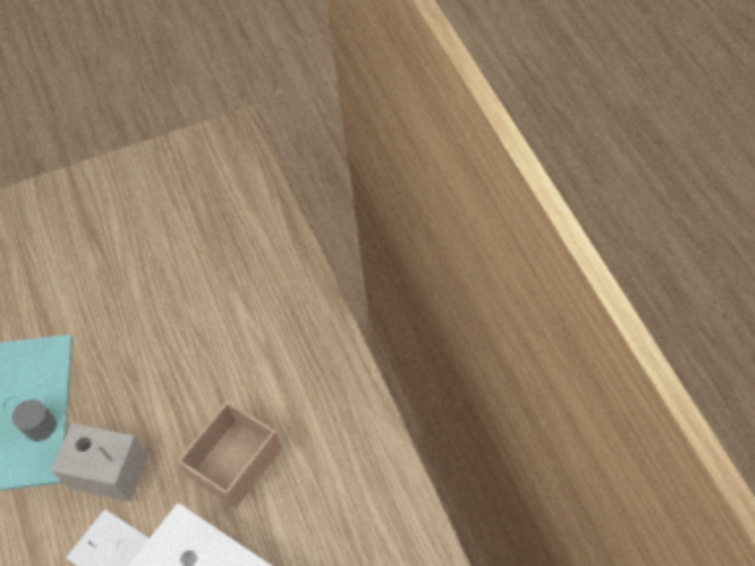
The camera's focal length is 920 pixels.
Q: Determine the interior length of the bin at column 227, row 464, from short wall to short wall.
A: about 86 millimetres
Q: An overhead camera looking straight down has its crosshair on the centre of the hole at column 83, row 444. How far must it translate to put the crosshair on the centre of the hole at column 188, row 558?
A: about 200 millimetres
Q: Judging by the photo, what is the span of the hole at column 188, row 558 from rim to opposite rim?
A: about 20 millimetres
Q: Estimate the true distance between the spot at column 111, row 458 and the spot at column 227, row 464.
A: about 136 millimetres
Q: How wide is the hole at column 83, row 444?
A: about 19 millimetres
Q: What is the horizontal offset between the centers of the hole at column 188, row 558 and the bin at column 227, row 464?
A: about 141 millimetres
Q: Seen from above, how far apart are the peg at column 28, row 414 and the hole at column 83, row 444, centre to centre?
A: about 91 millimetres
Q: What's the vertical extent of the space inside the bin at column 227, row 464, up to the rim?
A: about 50 millimetres
